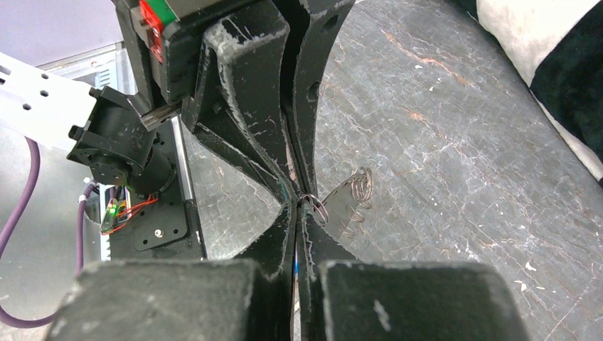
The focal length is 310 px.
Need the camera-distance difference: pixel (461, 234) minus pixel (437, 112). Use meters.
-0.078 metres

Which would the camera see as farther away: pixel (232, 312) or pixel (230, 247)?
pixel (230, 247)

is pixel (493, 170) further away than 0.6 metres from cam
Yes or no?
no

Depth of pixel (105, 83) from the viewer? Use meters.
0.524 metres

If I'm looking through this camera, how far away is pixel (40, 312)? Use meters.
0.365 metres

